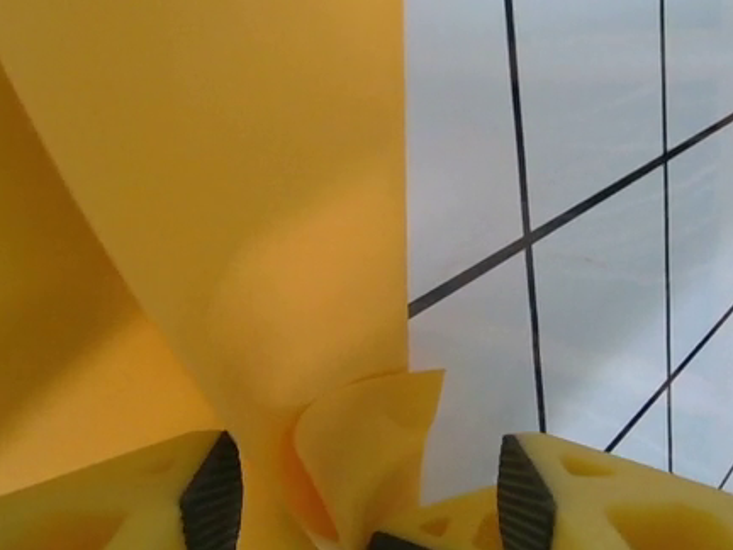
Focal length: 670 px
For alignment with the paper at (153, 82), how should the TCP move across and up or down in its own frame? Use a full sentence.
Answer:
In the plane perpendicular to the gripper's axis, the tool must move to align with the paper at (153, 82) by 3.6cm to the left and 4.3cm up.
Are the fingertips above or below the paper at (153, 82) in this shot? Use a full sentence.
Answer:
The fingertips appear below the paper at (153, 82) in the shot.
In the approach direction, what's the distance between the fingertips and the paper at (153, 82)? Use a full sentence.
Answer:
The gripper's remaining advance to be level with the paper at (153, 82) is 4.1cm.
